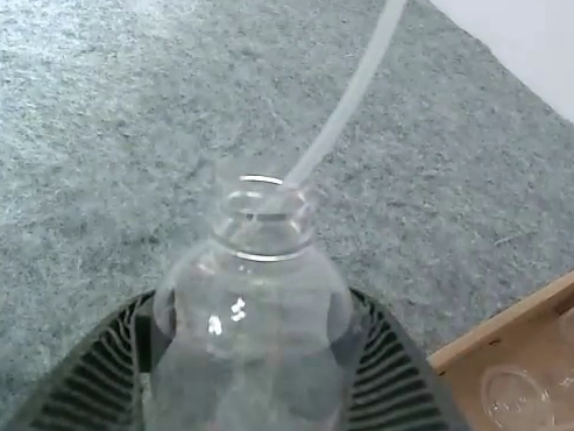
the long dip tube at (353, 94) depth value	38 centimetres
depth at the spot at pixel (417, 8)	50 centimetres
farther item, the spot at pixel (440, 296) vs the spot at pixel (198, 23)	The spot at pixel (198, 23)
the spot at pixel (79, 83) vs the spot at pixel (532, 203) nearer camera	The spot at pixel (79, 83)
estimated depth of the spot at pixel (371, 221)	31 centimetres
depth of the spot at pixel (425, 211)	33 centimetres
